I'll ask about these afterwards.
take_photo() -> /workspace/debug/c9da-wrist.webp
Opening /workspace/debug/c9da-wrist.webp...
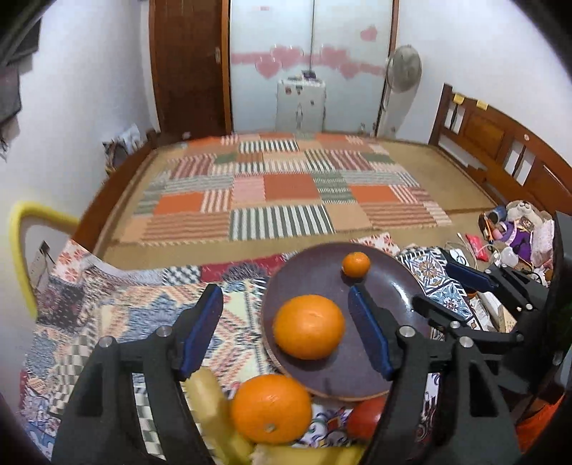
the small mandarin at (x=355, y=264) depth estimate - 25 centimetres
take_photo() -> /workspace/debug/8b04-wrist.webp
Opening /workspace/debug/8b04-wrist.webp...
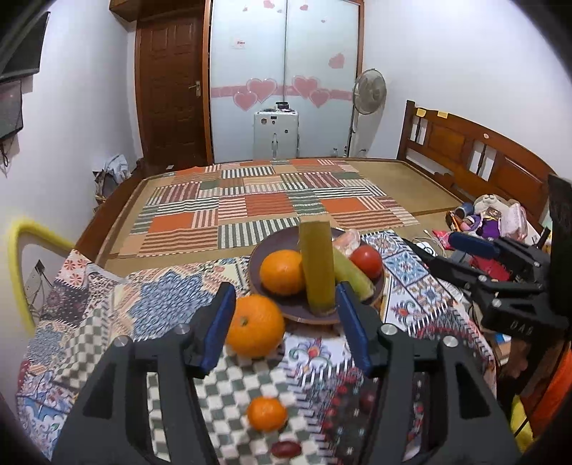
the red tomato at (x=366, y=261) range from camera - 28 centimetres
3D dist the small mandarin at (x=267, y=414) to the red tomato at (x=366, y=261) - 22 centimetres
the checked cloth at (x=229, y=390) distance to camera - 18 centimetres
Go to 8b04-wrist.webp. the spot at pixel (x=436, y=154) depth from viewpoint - 120 centimetres
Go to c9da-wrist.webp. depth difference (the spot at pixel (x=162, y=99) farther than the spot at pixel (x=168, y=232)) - 133 centimetres
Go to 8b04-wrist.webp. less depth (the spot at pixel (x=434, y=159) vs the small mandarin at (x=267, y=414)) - The small mandarin at (x=267, y=414)
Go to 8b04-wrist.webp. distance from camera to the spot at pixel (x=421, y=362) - 6 centimetres
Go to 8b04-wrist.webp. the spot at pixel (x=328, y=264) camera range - 24 centimetres
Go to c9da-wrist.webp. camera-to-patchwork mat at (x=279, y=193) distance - 73 centimetres
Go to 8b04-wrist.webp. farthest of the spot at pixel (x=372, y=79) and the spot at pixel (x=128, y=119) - The spot at pixel (x=128, y=119)
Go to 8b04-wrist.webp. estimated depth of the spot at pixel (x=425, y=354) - 6 centimetres
